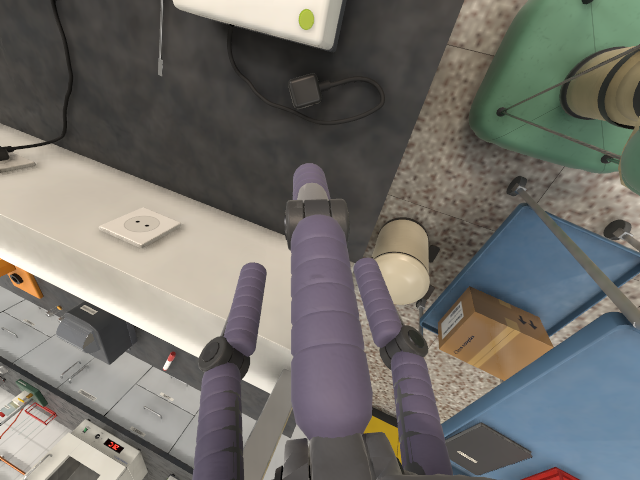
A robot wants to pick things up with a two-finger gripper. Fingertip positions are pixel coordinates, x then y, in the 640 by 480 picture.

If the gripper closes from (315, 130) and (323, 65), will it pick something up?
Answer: Yes

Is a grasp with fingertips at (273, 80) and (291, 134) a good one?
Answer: No

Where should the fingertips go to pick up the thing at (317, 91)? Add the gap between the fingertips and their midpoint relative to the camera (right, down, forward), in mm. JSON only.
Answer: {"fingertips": [[304, 127], [321, 66]], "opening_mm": 81, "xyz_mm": [-11, -200, 380]}

